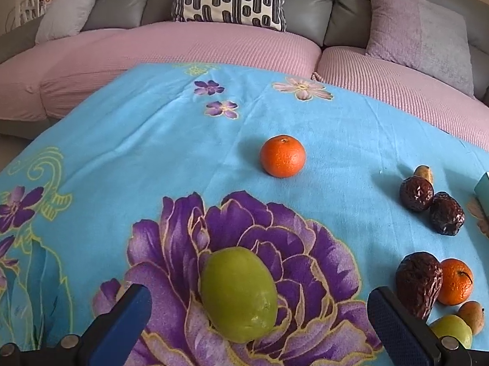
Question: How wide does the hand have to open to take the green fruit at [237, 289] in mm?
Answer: ~37 millimeters

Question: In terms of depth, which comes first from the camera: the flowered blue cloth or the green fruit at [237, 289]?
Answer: The green fruit

